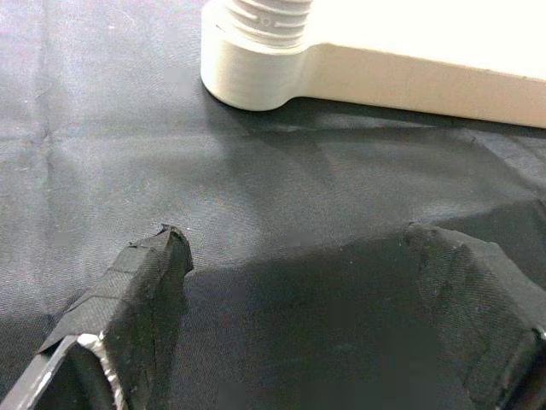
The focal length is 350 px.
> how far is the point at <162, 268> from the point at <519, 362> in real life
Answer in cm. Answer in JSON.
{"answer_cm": 7.4}
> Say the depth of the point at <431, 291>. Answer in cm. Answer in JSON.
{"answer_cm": 9.2}
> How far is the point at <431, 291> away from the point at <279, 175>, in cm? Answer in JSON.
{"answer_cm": 11.1}
